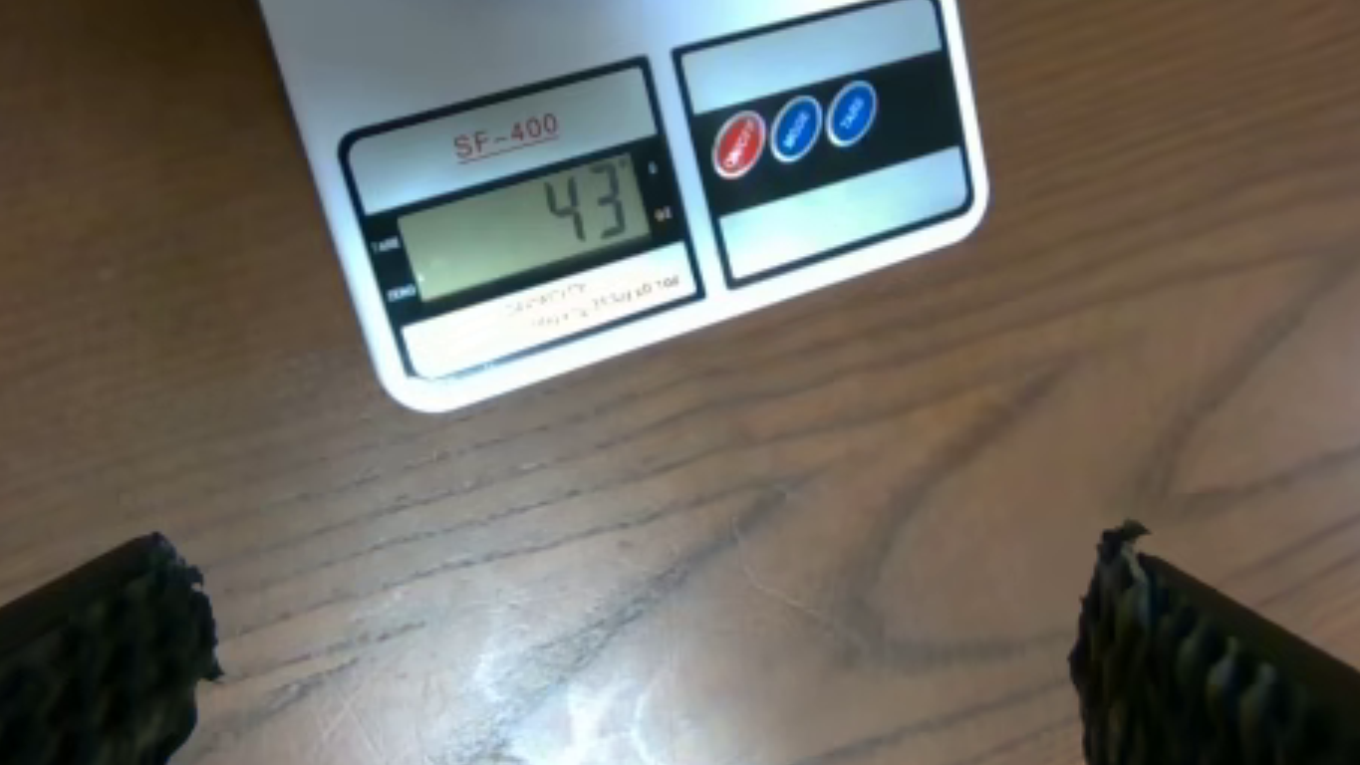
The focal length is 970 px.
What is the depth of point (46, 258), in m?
0.200
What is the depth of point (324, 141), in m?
0.194
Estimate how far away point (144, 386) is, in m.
0.206
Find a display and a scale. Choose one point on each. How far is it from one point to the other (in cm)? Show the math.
Display: at (566, 216), depth ≈ 21.0 cm
Scale: at (626, 70), depth ≈ 20.9 cm
Difference in the image plane ≈ 3.4 cm
Depth difference = 21.0 - 20.9 = 0.1 cm
Total distance = √(difference in the image plane² + depth difference²) = √(3.4² + 0.1²) = 3.4 cm
